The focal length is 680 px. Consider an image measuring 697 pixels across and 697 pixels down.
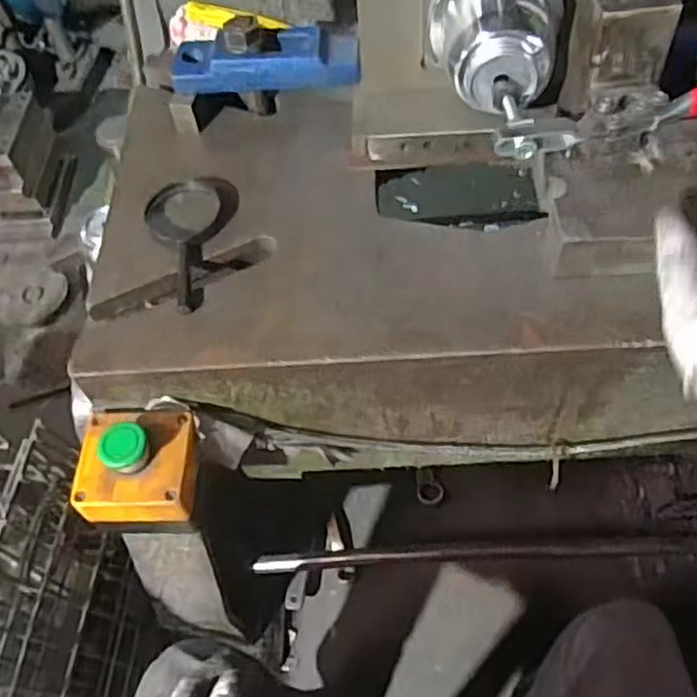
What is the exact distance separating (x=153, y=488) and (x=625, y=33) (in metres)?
0.424

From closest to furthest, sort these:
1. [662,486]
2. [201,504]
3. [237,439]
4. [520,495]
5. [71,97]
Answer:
[237,439] → [662,486] → [201,504] → [520,495] → [71,97]

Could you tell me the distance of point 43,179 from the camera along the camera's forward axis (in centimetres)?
153.6

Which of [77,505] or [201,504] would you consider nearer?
[77,505]

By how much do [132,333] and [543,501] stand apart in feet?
2.720

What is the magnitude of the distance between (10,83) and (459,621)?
1617 mm

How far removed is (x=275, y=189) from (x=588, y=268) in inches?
10.16

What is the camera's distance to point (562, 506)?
110.9 cm

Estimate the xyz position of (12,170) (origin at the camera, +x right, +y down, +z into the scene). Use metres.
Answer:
(-0.710, -0.376, 1.430)

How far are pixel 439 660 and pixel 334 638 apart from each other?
169 millimetres

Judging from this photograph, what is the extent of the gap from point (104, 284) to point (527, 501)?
839 millimetres

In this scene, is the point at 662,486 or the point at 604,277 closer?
the point at 604,277

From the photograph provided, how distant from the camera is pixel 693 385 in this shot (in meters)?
0.368

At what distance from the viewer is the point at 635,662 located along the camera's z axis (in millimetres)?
588

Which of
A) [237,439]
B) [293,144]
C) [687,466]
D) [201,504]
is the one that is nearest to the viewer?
[237,439]

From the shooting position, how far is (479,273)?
1.646ft

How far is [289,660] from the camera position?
3.498 ft

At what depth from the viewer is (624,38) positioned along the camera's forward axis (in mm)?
414

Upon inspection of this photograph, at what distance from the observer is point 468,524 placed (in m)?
1.165

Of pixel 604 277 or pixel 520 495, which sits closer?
pixel 604 277

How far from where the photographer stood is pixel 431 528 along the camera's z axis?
1.175 meters

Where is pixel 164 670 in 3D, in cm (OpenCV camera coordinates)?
(-17.7, 30.9, 65.0)

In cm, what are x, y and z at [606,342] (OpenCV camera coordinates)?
(17.7, -0.4, 46.2)
